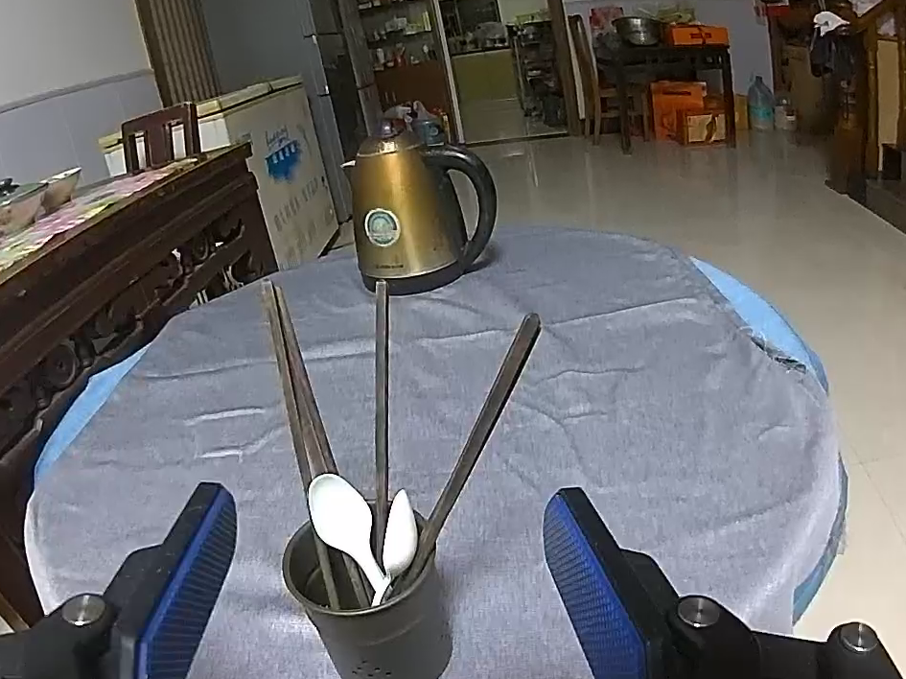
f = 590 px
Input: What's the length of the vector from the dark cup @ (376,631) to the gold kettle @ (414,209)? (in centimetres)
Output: roughly 59.6cm
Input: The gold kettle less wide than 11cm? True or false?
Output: false
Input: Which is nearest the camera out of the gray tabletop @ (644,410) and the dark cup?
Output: The dark cup, by the look of it.
